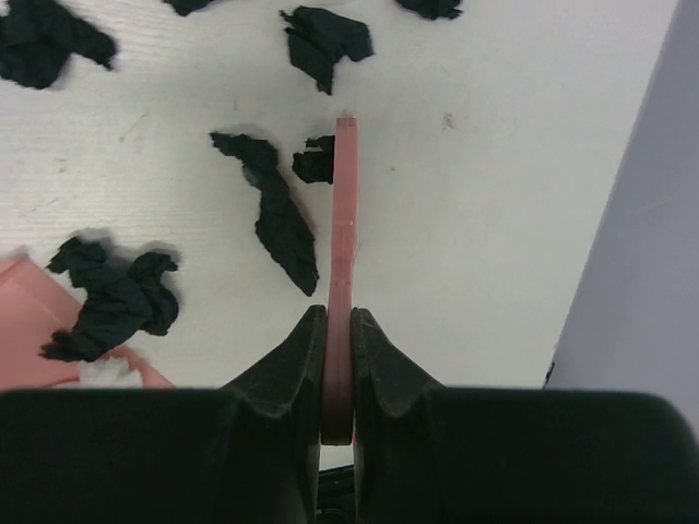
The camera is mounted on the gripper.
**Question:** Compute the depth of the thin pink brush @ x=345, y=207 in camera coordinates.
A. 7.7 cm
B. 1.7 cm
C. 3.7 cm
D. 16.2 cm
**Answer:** D

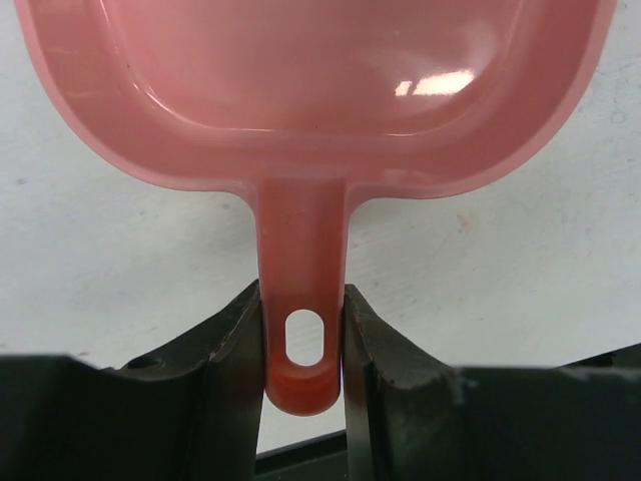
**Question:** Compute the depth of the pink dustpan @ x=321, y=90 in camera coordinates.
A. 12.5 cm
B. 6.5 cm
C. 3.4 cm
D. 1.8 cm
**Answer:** A

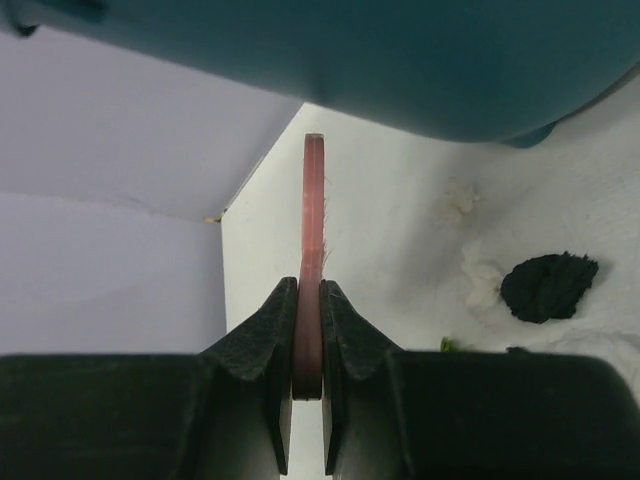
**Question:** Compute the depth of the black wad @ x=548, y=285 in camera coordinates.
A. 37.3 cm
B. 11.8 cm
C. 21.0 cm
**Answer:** C

